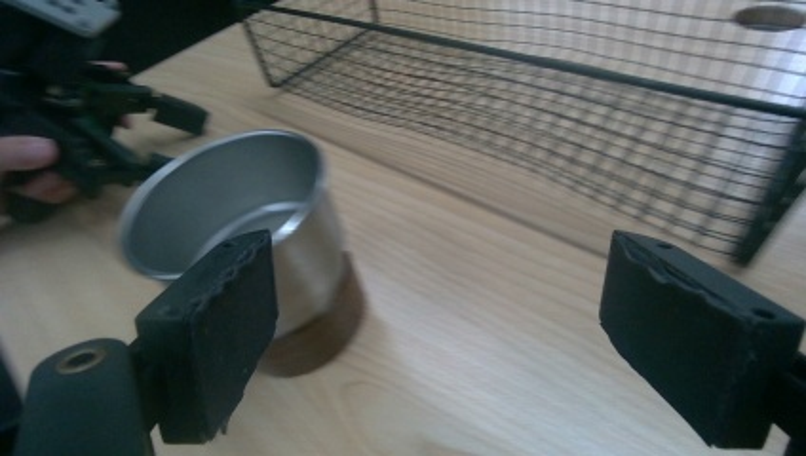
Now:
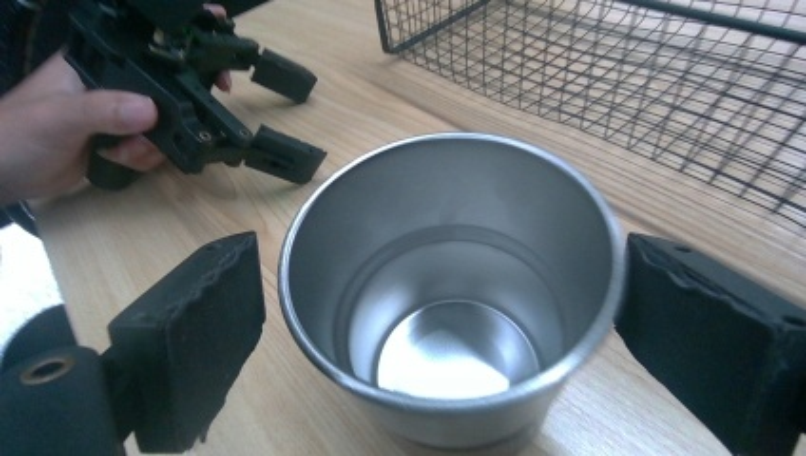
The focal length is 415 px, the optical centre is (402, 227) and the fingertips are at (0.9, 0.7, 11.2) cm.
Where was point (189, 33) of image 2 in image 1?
[83, 85]
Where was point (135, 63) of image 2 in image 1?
[37, 112]
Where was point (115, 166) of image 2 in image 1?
[29, 200]
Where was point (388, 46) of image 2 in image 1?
[271, 81]
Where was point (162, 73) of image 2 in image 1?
[61, 118]
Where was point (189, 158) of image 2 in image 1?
[90, 185]
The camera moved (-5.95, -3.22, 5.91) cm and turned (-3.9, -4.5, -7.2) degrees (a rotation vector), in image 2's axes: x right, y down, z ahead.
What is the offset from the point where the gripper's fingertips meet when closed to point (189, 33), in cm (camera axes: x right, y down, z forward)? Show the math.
Match in image 1: (83, 85)
Lens distortion: small
With the camera's turn undone = (83, 85) rotated by (3.9, 4.5, 7.2) degrees = (145, 25)
Shift in x = 145 − 189 = -44 px
Pixels from centre = 145 − 402 = -257 px
Depth = (focal length × move right − pixels from centre × move ahead) / shift = (415 × (-5.95) − (-257) × 5.91) / (-44) = (-2469.25 − (-1518.87)) / (-44) = -950.38 / (-44) = 21.6 cm
Right of the camera ≈ -11.2 cm
Down from the camera ≈ -10.2 cm
From the fingertips = (right, down, depth) − fingertips = (-11.2, -10.2, 21.6) − (0.9, 0.7, 11.2) = (-12.1, -10.9, 10.4) cm
Is that point where the fingertips would close? no
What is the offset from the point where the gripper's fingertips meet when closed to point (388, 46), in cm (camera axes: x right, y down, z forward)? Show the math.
Match in image 1: (271, 81)
Lens distortion: small
With the camera's turn undone = (271, 81) rotated by (3.9, 4.5, 7.2) degrees = (324, 38)
Shift in x = 324 − 388 = -64 px
Pixels from centre = 324 − 402 = -78 px
Depth = (focal length × move right − pixels from centre × move ahead) / shift = (415 × (-5.95) − (-78) × 5.91) / (-64) = (-2469.25 − (-460.98)) / (-64) = -2008.27 / (-64) = 31.4 cm
Right of the camera = (x − centre x) × depth / focal length = (388 − 402) × 31.4 / 415 = -1.1 cm
Down from the camera = (y − centre y) × depth / focal length = (46 − 227) × 31.4 / 415 = -13.7 cm
From the fingertips = (right, down, depth) − fingertips = (-1.1, -13.7, 31.4) − (0.9, 0.7, 11.2) = (-2.0, -14.4, 20.2) cm
Is that point where the fingertips would close? no
